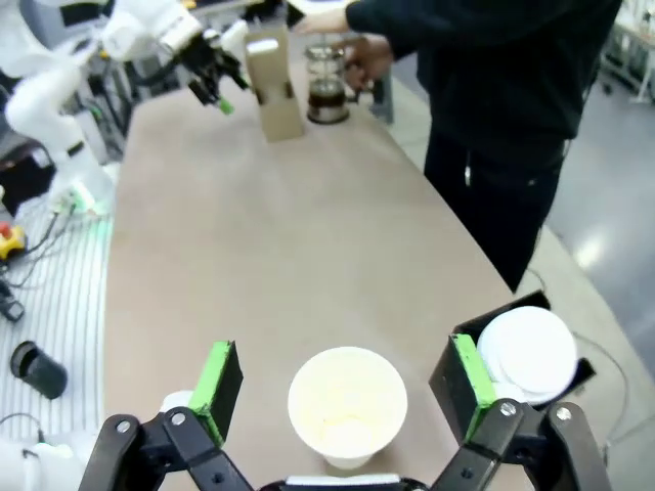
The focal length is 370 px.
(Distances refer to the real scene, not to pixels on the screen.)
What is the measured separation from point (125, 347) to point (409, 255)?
1.467 ft

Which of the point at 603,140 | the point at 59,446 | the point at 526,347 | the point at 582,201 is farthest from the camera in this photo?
the point at 603,140

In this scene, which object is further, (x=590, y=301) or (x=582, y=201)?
(x=582, y=201)

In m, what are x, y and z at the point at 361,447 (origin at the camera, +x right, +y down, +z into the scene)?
(0.038, 0.217, 0.378)

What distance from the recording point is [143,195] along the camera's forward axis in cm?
69.0

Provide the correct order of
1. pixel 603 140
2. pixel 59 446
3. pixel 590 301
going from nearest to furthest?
pixel 59 446, pixel 590 301, pixel 603 140

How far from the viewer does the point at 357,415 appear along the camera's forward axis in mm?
391

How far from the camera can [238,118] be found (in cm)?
85.5

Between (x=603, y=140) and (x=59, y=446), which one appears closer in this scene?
(x=59, y=446)

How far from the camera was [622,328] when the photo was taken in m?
1.359

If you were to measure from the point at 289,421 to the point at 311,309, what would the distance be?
0.159m

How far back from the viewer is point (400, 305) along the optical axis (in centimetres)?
50.3

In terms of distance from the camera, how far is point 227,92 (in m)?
0.958

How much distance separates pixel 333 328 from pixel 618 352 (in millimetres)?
1586

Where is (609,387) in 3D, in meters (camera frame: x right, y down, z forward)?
(1.204, 0.574, 1.192)

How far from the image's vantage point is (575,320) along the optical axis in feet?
4.668

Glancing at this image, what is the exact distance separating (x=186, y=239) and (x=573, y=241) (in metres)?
1.931

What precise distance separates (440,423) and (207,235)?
45.9cm

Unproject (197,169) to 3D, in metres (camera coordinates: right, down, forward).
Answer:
(-0.273, -0.175, 0.733)

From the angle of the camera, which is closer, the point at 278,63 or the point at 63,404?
the point at 63,404

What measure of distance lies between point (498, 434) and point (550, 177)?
612mm

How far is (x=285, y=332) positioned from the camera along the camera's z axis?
484 mm

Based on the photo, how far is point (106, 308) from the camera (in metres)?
0.520
